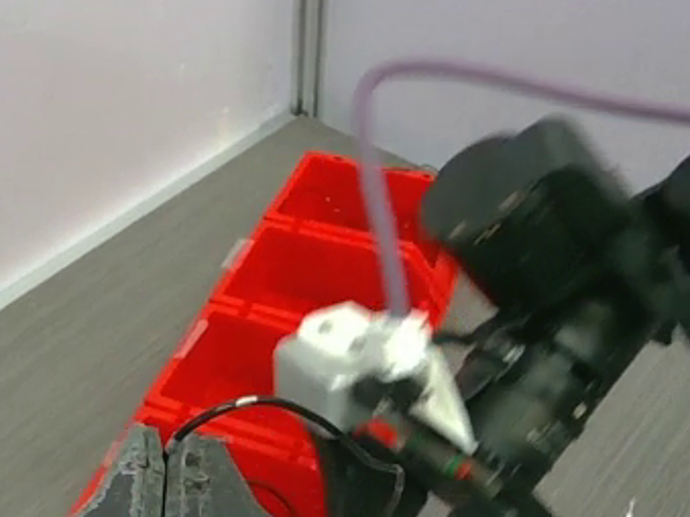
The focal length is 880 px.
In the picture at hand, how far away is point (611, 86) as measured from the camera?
91.3 centimetres

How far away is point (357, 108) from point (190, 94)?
0.220 meters

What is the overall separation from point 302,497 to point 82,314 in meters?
0.316

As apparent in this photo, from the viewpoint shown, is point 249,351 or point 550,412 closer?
point 550,412

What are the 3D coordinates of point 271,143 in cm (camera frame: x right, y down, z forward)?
(-9.1, -13.5, 105.5)

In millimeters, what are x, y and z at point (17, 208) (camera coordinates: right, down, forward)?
(-319, -50, 823)

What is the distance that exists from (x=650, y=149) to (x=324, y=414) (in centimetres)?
67.7

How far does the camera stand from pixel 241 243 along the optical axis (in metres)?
0.783

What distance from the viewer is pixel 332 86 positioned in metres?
1.121

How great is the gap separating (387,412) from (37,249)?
63.4cm

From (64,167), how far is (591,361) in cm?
62.3

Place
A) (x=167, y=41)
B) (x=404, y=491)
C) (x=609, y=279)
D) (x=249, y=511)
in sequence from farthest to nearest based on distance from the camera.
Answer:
(x=167, y=41), (x=404, y=491), (x=609, y=279), (x=249, y=511)

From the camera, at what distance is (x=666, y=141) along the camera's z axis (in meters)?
0.899

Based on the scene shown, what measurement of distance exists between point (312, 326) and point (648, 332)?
145 mm

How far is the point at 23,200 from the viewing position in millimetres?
827

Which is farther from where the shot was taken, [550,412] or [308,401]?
[550,412]

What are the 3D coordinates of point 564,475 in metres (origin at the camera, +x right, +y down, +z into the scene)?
(0.169, 0.172, 0.718)

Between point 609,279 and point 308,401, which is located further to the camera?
point 609,279

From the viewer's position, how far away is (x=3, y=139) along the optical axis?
0.776m

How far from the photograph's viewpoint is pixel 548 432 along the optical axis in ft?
1.237

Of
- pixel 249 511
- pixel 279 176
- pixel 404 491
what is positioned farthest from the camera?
pixel 279 176

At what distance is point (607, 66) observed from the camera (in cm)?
90.5

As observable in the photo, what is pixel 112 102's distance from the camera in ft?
2.877
